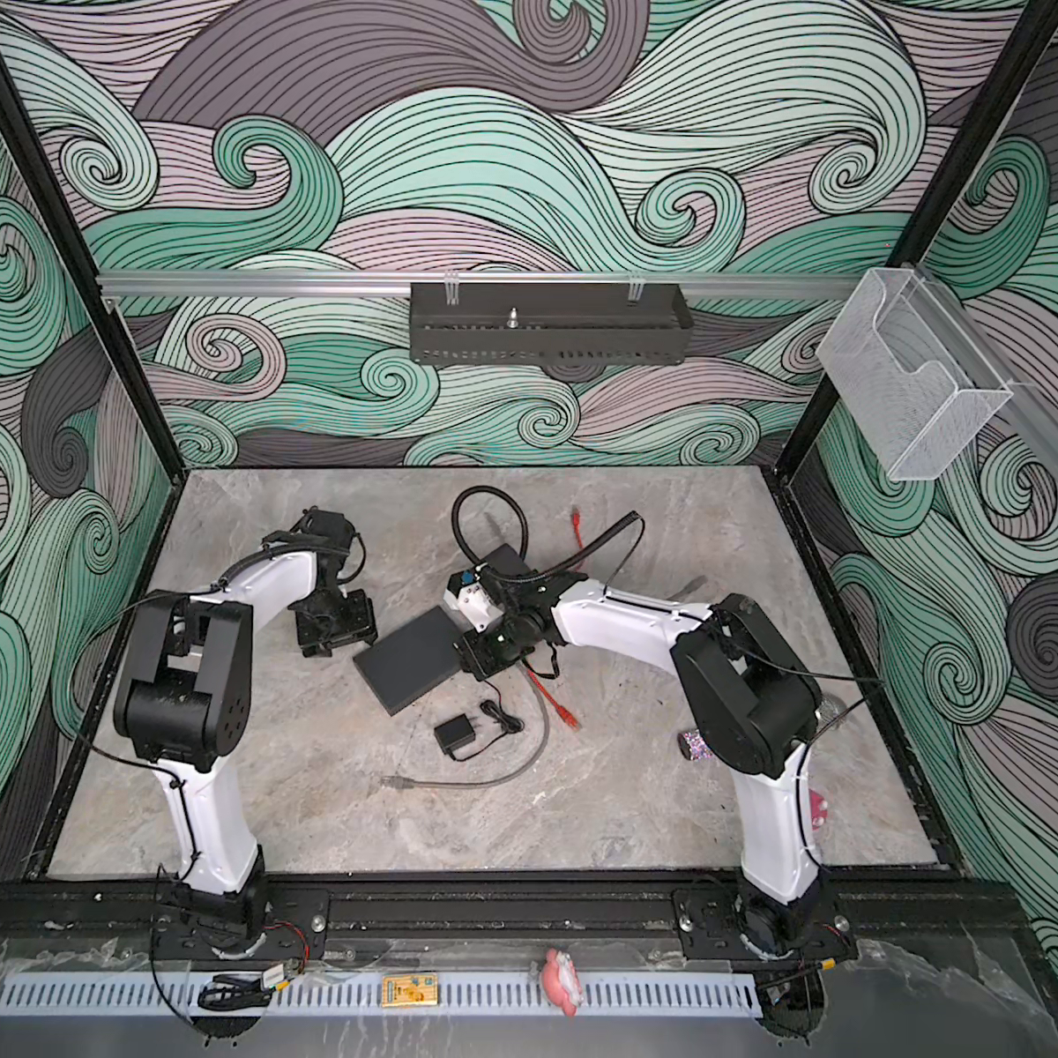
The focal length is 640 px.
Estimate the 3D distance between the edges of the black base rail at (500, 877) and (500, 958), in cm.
8.3
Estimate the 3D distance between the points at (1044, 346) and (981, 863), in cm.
64.8
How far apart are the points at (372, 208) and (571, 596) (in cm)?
62.2
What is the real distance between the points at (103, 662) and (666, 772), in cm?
87.3
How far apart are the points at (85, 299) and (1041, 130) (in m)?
1.282
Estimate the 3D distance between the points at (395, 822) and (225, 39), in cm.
98.7
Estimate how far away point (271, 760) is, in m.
0.881
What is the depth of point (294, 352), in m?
1.086
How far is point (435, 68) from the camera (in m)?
0.792
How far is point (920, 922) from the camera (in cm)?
76.5
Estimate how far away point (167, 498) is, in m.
1.271
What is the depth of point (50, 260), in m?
0.910
